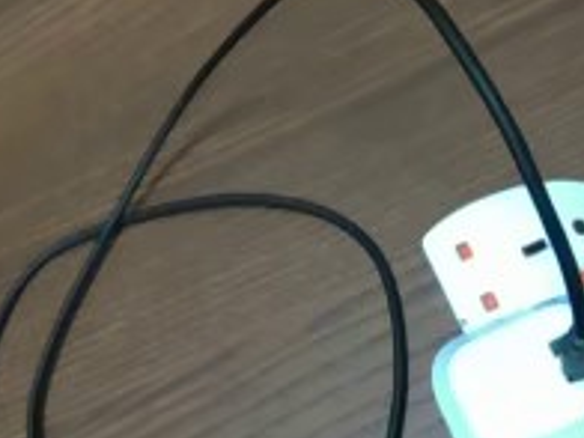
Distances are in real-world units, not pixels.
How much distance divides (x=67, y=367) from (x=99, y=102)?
142 millimetres

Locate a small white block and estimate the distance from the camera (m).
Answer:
(531, 382), 0.298 m

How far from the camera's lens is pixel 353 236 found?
409mm

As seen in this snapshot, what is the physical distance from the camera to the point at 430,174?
1.346 ft

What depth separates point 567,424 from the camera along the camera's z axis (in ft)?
0.96

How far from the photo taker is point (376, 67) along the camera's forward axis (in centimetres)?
44.4

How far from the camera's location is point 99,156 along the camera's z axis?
0.48 m

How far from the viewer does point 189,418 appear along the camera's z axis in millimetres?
397

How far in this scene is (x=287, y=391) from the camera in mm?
388

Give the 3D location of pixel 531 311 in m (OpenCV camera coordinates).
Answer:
(0.074, 0.030, 0.310)

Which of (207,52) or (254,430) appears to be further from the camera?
(207,52)

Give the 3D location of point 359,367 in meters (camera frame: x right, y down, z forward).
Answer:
(0.026, 0.059, 0.382)

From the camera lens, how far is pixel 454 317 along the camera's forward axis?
378mm

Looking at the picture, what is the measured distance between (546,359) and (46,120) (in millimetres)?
302

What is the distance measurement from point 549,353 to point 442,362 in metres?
0.03

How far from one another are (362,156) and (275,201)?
0.04 m

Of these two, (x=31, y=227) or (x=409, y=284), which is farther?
(x=31, y=227)
